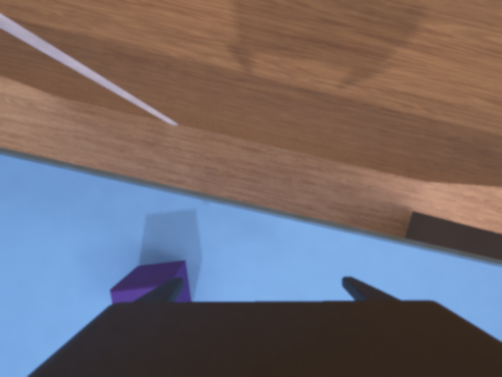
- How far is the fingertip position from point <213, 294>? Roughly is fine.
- 7 cm
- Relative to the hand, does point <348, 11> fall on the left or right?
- Right
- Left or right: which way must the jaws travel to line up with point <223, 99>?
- Left
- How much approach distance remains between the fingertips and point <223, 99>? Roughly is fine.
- 32 cm
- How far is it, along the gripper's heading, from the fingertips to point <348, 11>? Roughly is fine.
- 2 cm
